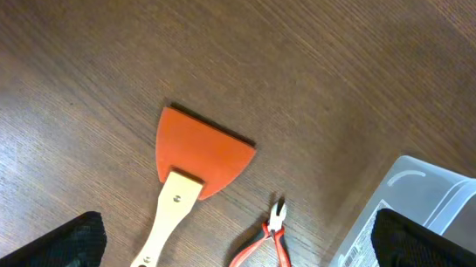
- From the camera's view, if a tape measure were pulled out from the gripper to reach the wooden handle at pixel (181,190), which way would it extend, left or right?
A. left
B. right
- A
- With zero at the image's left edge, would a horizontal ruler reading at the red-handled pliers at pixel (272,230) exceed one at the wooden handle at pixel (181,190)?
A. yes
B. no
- A
